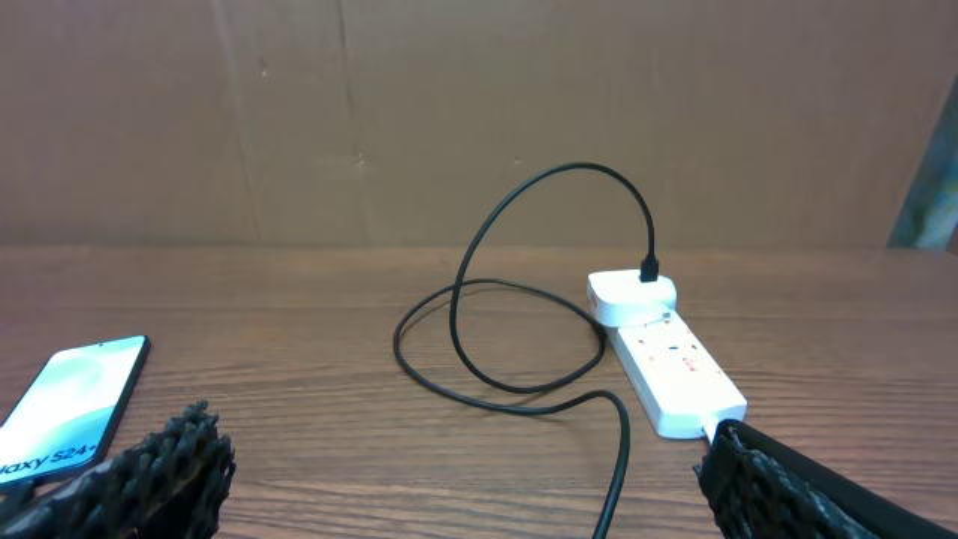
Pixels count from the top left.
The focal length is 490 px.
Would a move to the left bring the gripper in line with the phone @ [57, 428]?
Yes.
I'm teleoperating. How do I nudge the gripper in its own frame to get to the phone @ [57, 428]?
Left by 11.7 inches, down by 6.9 inches, forward by 7.5 inches.
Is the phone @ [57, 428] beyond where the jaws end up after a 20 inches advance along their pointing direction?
No.
